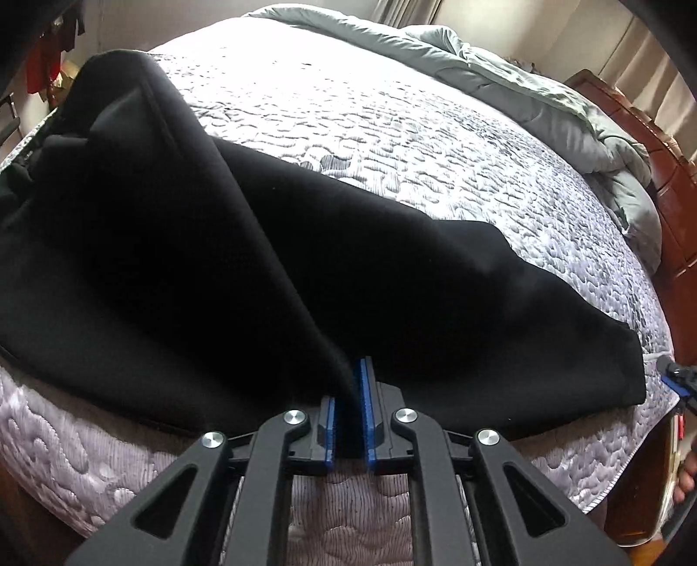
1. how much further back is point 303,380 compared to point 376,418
Approximately 3 cm.
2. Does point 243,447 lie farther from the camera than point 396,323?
No.
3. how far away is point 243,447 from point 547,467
Approximately 21 cm.
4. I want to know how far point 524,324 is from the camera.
Approximately 16 cm.
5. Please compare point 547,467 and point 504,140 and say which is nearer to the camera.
Point 547,467.
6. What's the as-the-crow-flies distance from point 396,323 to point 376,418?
Approximately 6 cm.
